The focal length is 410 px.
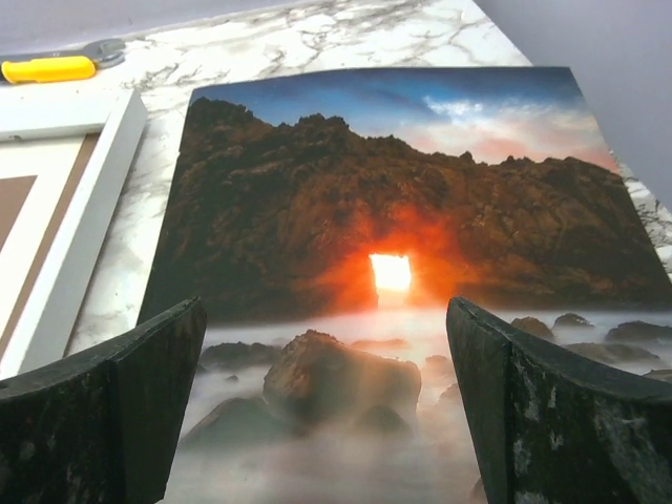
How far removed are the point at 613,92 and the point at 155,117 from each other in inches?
14.45

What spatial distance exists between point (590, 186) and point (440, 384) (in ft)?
0.54

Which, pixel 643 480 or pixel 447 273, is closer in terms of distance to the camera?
pixel 643 480

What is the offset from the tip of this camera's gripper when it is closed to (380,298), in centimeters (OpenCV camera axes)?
(2.8, 0.4, 7.1)

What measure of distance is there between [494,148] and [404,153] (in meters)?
0.06

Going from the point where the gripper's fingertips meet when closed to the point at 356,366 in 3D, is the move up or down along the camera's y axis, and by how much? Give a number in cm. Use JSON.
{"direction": "down", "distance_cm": 3.6}

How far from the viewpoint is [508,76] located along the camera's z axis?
12.30 inches

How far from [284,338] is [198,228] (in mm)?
98

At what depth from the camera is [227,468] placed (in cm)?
18.7

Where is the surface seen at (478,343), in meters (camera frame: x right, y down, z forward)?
(0.039, 0.025, 0.115)

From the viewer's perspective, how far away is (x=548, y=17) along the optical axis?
35.8 cm

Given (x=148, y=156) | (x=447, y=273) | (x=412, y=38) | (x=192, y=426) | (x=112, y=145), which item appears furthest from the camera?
(x=412, y=38)

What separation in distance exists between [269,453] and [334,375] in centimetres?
4.6

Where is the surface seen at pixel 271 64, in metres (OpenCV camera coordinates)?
(-0.064, -0.180, 0.386)

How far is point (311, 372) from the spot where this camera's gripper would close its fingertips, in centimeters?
6.9

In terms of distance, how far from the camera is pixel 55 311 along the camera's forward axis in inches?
8.72

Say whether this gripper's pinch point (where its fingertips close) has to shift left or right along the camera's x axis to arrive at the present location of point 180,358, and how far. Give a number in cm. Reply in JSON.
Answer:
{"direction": "left", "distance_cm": 4.4}

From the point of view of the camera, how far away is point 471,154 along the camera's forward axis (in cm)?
26.9

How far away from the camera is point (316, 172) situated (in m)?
0.27

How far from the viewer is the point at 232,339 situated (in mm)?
220

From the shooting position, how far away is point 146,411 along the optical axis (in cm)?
10.6

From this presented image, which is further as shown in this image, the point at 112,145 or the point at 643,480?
the point at 112,145

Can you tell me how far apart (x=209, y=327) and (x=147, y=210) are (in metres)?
0.11

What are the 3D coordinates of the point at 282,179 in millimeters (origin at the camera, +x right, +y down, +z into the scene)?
(-37, -50, 269)

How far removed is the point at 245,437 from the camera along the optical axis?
0.635 feet

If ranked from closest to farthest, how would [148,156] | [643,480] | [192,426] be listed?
1. [643,480]
2. [192,426]
3. [148,156]
